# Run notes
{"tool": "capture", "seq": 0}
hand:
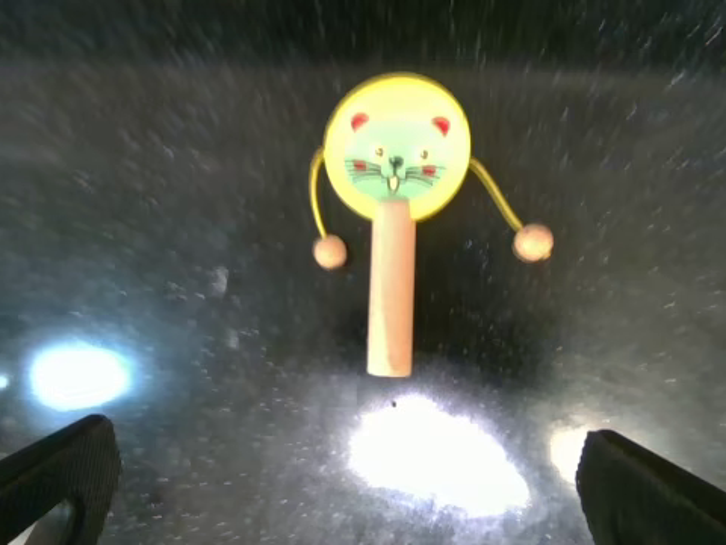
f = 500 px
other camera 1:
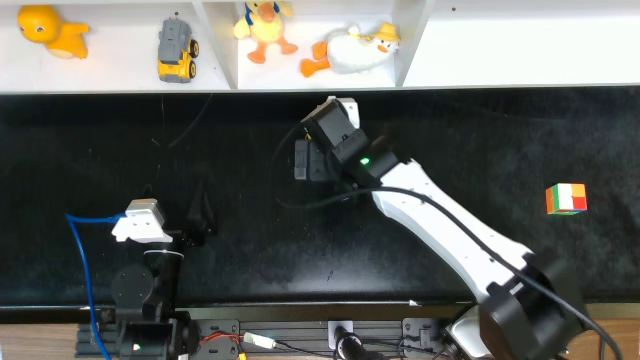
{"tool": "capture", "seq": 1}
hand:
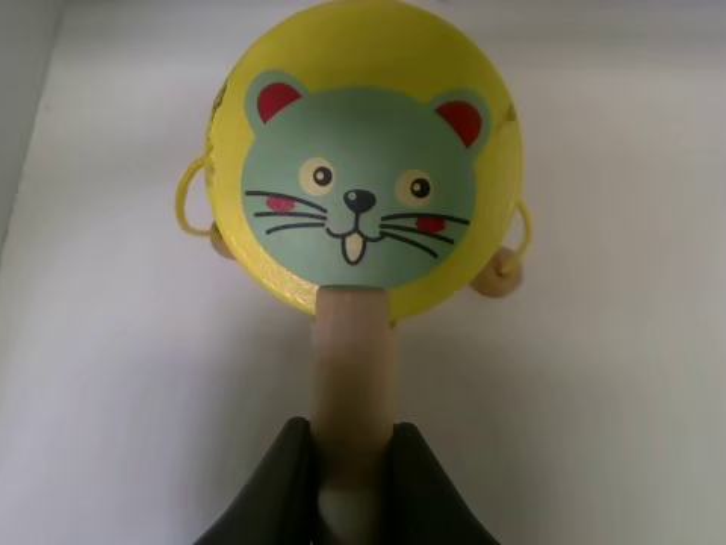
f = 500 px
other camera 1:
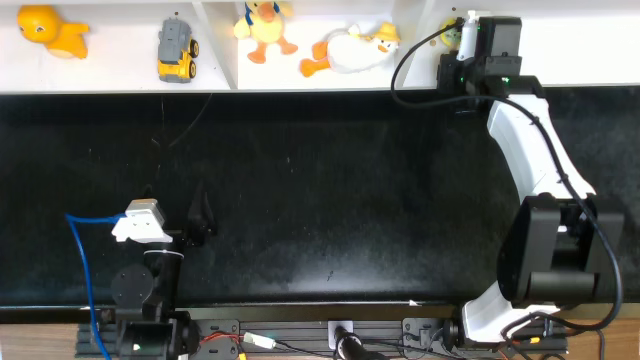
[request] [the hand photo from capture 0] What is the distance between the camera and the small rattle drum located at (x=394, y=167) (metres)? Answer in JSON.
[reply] {"result_m": 0.167}
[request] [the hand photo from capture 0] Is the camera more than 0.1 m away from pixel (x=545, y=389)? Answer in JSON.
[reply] {"result": true}
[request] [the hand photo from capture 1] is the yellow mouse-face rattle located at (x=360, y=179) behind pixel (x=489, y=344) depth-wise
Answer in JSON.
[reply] {"result": false}
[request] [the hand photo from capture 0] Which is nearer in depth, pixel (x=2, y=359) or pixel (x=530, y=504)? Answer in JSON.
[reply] {"result": "pixel (x=530, y=504)"}
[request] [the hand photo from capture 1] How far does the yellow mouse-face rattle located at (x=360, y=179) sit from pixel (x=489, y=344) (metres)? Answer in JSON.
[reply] {"result_m": 0.061}
